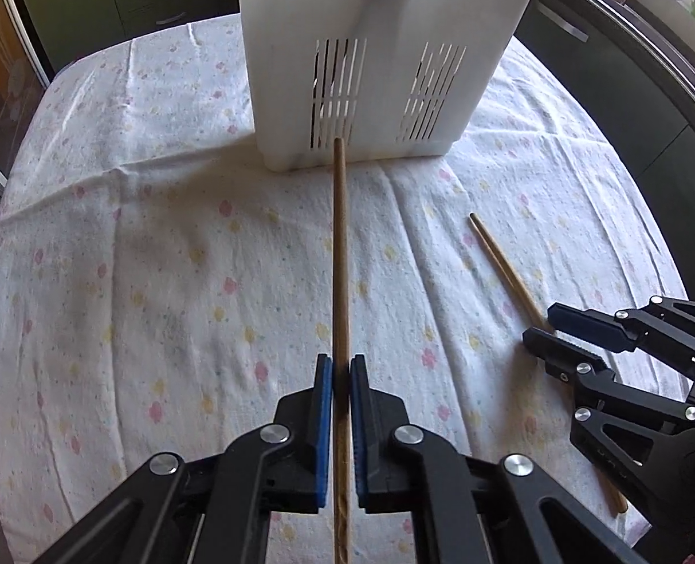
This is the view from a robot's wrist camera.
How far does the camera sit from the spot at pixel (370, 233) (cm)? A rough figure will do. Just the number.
20
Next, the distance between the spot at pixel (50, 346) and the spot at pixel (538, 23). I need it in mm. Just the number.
860
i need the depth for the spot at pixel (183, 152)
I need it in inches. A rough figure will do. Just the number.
8
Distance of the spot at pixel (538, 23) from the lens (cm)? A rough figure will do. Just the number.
49
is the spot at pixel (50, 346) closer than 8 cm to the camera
no
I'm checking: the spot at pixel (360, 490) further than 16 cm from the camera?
no
